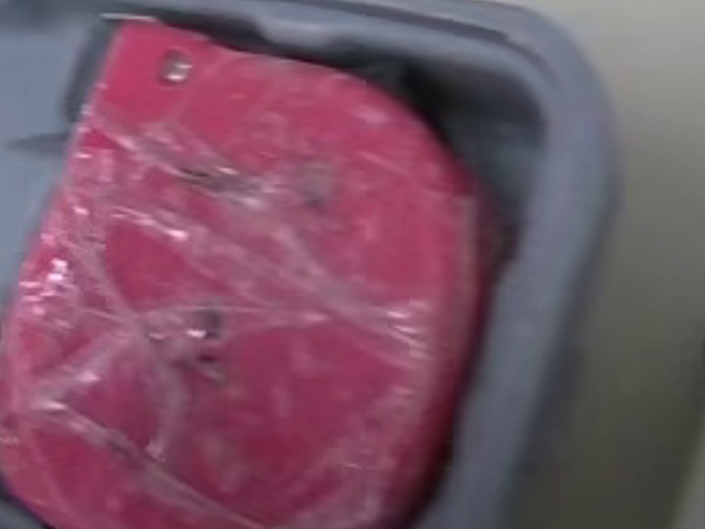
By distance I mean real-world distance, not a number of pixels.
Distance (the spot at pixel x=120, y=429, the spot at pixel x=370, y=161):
4 centimeters
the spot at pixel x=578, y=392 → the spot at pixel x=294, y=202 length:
3 centimeters
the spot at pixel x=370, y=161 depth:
11 centimeters
